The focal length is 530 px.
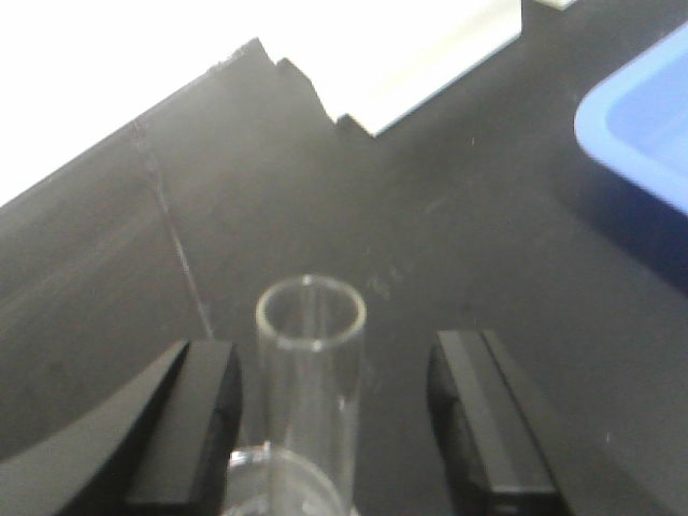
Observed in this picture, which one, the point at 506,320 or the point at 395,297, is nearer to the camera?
the point at 506,320

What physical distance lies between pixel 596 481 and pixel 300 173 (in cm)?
33.2

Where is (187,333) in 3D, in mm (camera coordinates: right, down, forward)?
(-92, 60, 330)

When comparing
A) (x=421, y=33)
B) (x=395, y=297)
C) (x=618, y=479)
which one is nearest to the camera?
(x=618, y=479)

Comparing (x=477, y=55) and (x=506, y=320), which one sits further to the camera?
(x=477, y=55)

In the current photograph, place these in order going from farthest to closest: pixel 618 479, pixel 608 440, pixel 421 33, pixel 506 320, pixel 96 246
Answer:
pixel 96 246, pixel 421 33, pixel 506 320, pixel 608 440, pixel 618 479

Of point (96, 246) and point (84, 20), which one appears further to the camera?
point (84, 20)

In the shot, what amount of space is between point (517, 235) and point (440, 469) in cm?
12.2

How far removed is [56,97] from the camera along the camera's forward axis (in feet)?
1.66

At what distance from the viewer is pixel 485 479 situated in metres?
0.07

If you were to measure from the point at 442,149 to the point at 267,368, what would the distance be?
26.0 cm

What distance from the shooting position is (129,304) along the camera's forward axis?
373mm

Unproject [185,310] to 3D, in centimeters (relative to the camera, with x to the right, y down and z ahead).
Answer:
(-9.7, 4.7, 34.4)

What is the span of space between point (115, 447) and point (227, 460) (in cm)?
2.9

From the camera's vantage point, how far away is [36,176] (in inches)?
21.15

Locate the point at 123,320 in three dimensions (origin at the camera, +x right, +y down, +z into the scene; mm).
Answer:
(-146, 57, 364)

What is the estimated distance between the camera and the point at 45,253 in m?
0.47

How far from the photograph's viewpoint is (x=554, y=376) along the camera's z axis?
223 millimetres

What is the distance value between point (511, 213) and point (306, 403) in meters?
0.21

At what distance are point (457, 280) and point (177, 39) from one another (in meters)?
0.40

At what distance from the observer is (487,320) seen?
251 mm

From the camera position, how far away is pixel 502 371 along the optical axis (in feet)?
0.32

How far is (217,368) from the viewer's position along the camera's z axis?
98mm
